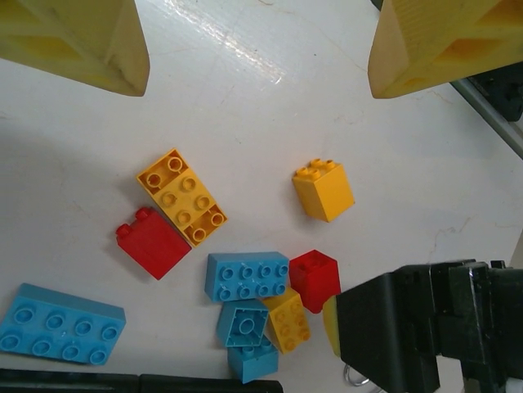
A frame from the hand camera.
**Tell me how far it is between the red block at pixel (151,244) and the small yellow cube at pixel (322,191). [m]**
About 0.13 m.

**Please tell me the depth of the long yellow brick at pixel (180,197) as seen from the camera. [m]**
About 0.21 m.

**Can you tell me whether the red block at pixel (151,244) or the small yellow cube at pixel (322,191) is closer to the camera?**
The red block.

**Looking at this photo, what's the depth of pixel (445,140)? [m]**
About 0.37 m.

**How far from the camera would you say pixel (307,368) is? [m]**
About 0.32 m.

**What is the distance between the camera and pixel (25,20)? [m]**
About 0.06 m.

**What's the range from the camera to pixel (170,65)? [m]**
About 0.21 m.

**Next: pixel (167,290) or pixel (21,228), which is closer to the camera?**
Pixel (21,228).

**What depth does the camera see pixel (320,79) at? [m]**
About 0.27 m.

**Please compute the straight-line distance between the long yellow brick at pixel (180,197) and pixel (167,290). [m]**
About 0.08 m.

